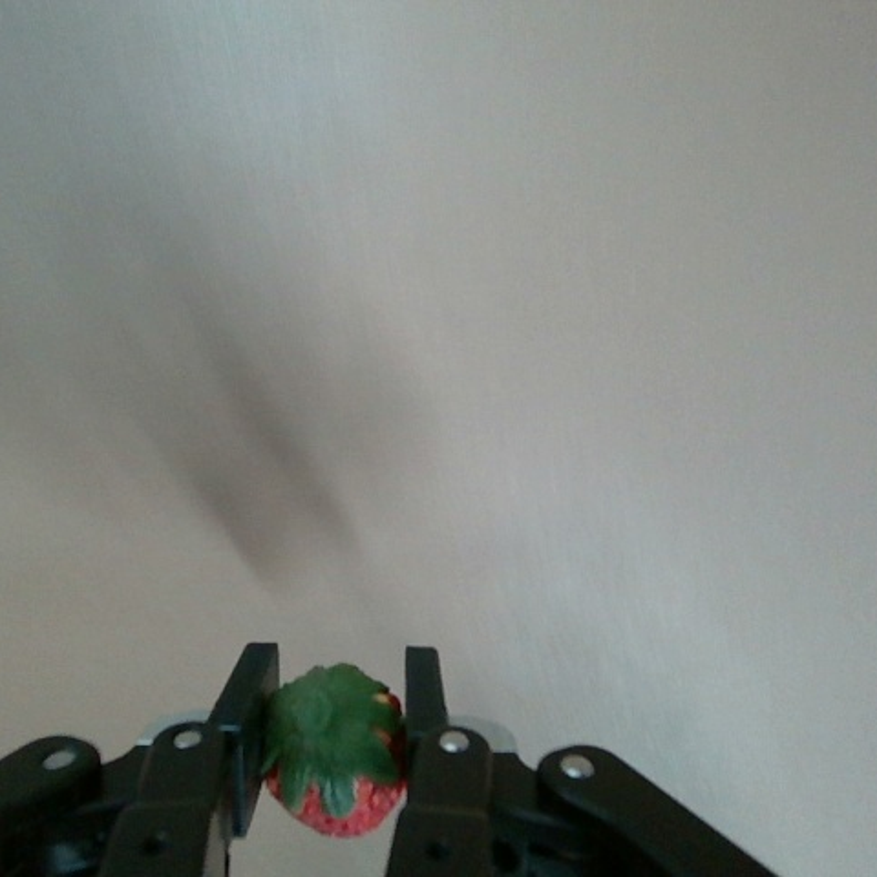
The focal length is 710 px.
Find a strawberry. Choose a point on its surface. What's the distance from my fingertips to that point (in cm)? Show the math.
Where the fingertips would meet: pixel (339, 714), depth ≈ 16.4 cm
Strawberry: pixel (335, 750), depth ≈ 12.5 cm
Forward = object depth - fingertip depth = 12.5 - 16.4 = -3.9 cm
Right of the fingertips ≈ 0.2 cm
Down from the fingertips ≈ -0.8 cm
Total distance = sqrt(forward^2 + right^2 + down^2) = sqrt((-3.9)^2 + 0.2^2 + (-0.8)^2) = 4.0 cm
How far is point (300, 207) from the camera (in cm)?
20.5
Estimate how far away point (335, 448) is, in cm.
21.5
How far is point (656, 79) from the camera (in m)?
0.201
